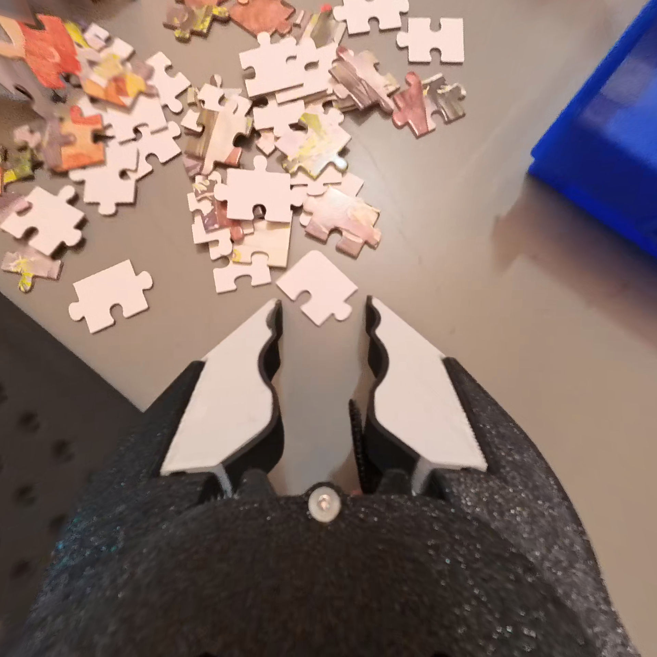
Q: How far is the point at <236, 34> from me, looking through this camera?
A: About 179 millimeters.
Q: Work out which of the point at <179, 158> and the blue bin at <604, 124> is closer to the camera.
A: The blue bin at <604, 124>.
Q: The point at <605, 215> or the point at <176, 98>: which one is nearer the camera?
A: The point at <605, 215>.
